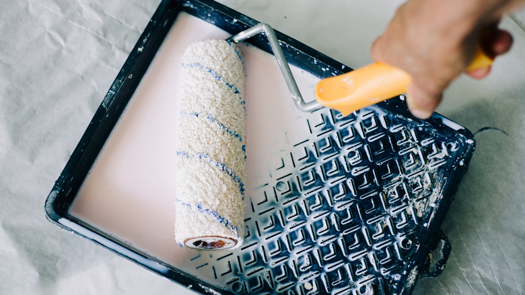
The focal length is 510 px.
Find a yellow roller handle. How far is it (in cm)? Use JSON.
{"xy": [373, 85], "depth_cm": 36.4}
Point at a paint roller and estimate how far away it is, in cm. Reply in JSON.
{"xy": [226, 130], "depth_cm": 46.6}
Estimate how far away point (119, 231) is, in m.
0.48
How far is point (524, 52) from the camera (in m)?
0.60
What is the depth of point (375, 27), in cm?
61.1
